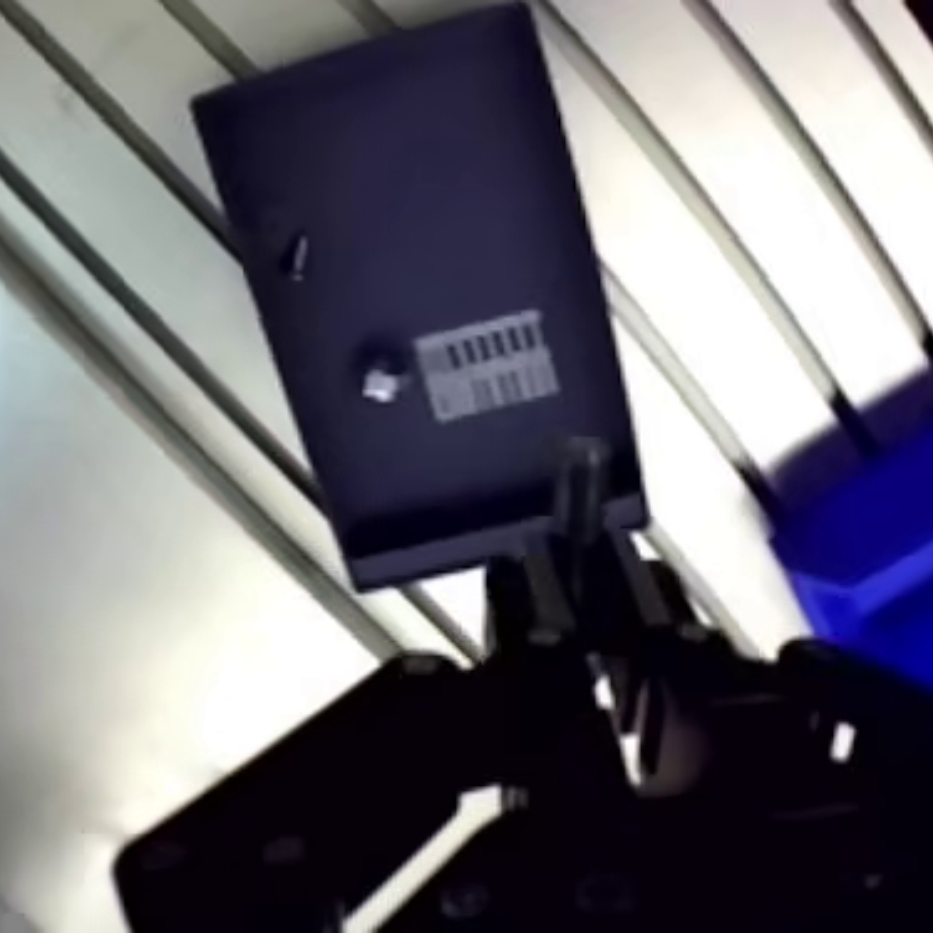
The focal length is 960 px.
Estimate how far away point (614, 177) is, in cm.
34.9
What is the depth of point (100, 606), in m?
0.428
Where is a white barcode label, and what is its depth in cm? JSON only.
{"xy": [485, 361], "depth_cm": 37.4}
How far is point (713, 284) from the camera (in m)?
0.363
